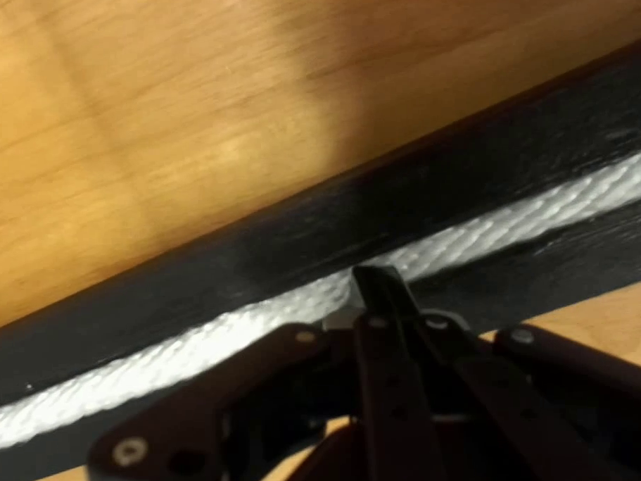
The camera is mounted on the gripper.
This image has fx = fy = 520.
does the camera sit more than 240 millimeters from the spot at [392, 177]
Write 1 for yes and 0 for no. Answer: 0
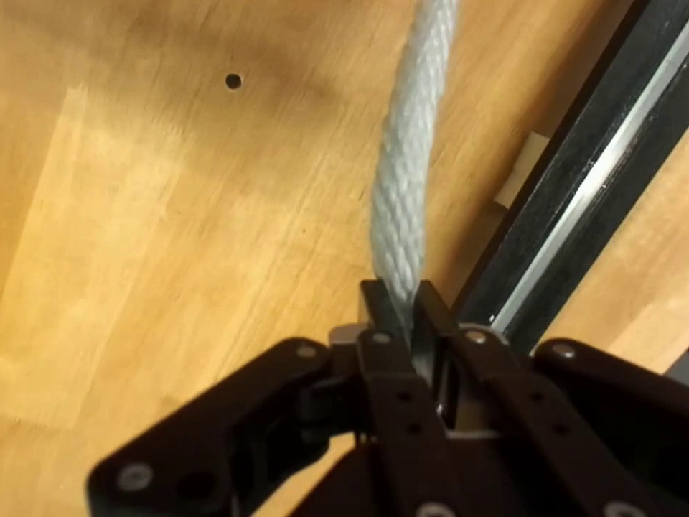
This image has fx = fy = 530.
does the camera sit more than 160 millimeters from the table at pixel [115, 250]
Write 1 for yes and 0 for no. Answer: 1
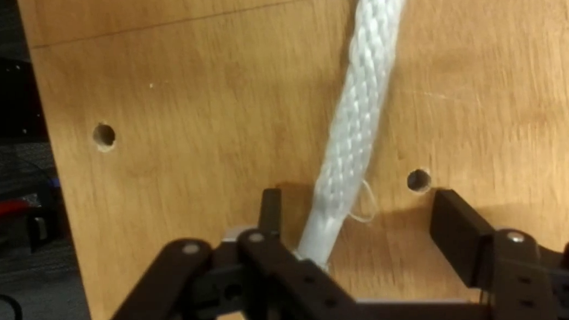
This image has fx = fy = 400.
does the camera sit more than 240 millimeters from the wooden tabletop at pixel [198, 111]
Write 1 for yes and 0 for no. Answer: 0
